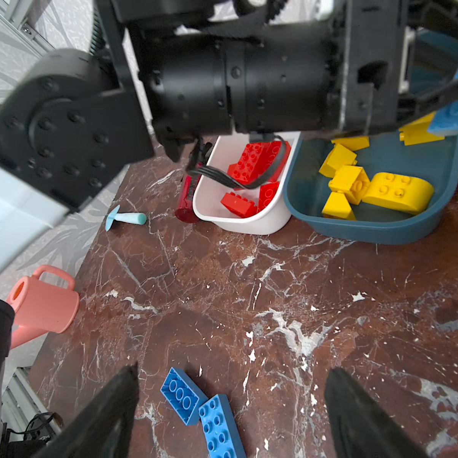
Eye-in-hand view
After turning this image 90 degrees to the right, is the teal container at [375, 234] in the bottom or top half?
bottom
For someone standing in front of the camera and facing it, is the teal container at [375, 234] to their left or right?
left
